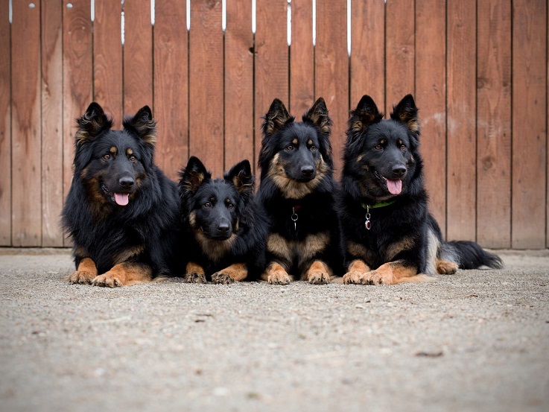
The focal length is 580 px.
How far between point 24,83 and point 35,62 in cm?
26

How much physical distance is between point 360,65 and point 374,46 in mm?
250

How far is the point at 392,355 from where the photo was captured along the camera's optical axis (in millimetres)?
2260

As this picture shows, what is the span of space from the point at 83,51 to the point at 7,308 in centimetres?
380

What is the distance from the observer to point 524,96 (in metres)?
6.26

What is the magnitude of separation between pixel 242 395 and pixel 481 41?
5514 mm

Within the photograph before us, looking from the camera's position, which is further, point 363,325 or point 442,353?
point 363,325

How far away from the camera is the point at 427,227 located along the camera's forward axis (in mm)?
4852

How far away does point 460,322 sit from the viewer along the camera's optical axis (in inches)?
112

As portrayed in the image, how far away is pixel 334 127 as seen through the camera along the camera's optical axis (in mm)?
6188

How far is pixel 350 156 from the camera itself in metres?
4.84

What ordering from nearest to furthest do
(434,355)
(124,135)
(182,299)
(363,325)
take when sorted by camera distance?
(434,355) < (363,325) < (182,299) < (124,135)

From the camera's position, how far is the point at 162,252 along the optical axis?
184 inches

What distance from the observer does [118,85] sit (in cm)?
623

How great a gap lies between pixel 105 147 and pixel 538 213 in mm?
4580

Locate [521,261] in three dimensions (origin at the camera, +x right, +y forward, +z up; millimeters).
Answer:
(2552, 5986, -569)

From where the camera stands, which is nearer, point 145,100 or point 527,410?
point 527,410

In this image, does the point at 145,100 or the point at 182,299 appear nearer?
the point at 182,299

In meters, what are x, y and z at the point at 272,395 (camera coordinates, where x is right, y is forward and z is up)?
(-0.01, 1.86, -0.61)

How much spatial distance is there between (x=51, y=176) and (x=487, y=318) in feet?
16.2

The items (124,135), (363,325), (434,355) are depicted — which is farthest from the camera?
(124,135)

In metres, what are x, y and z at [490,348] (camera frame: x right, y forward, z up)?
(0.87, 2.34, -0.58)

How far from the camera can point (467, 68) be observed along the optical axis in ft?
20.5
